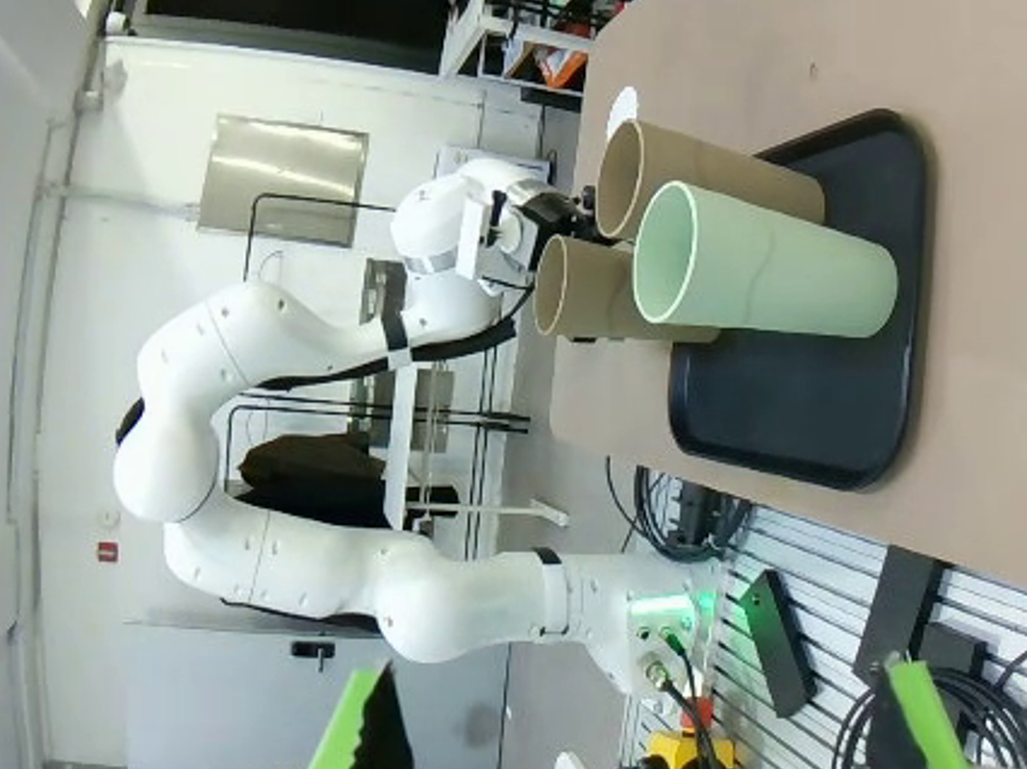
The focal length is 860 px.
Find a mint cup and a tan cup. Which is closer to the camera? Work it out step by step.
Mint cup: pixel (722, 259), depth: about 48.1 cm
Tan cup: pixel (647, 155), depth: about 55.6 cm
Comparison: 48.1 < 55.6
Closer to the camera: mint cup
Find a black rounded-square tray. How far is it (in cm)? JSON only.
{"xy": [813, 408], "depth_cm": 62.6}
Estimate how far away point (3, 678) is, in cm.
350.9
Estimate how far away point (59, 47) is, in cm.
324.1
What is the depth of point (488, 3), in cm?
291.5
